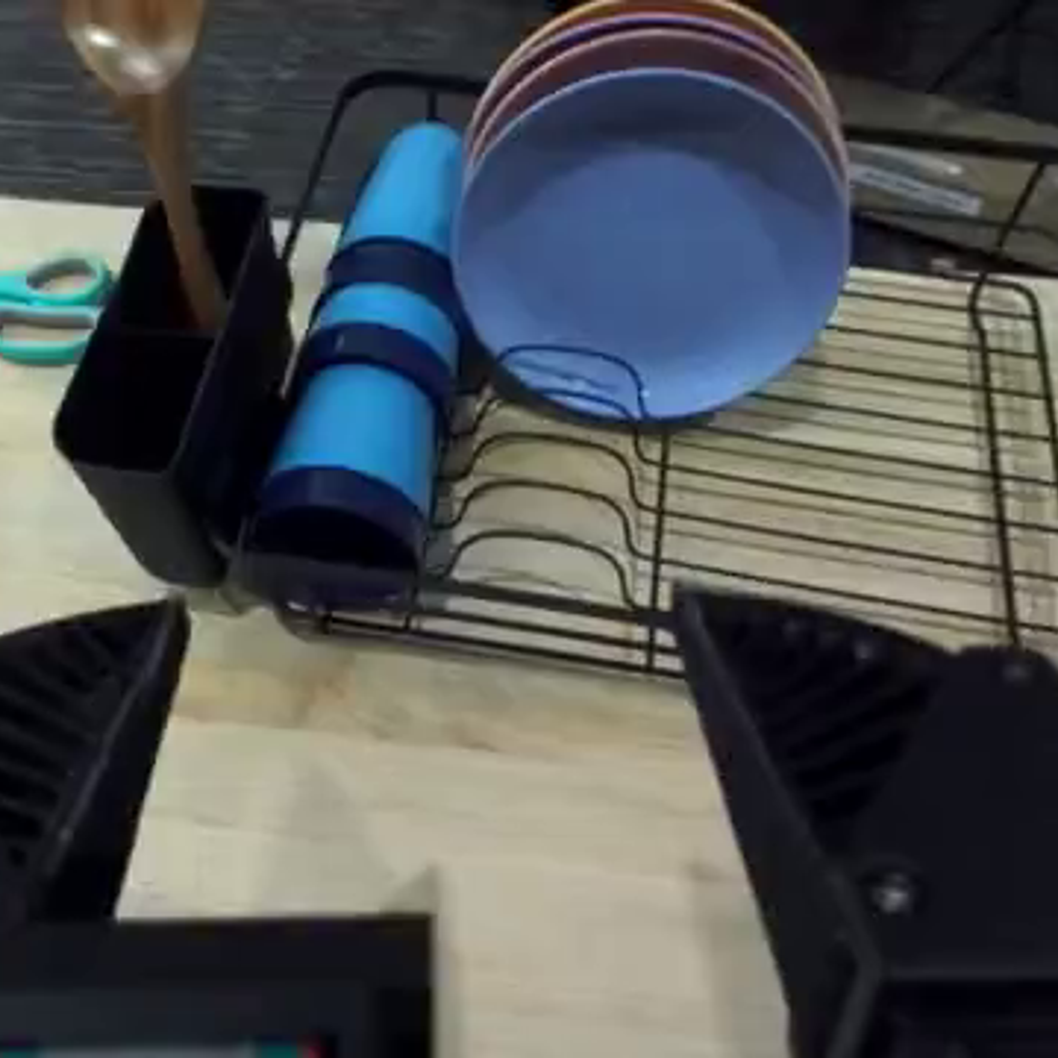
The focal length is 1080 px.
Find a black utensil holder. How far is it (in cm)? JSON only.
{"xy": [171, 498], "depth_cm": 40.6}
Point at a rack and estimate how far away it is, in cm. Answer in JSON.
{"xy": [953, 486], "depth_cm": 54.1}
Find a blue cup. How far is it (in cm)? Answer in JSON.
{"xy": [348, 495], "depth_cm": 43.2}
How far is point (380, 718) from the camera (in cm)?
48.1
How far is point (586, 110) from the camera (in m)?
0.459
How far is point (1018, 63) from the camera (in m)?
2.042
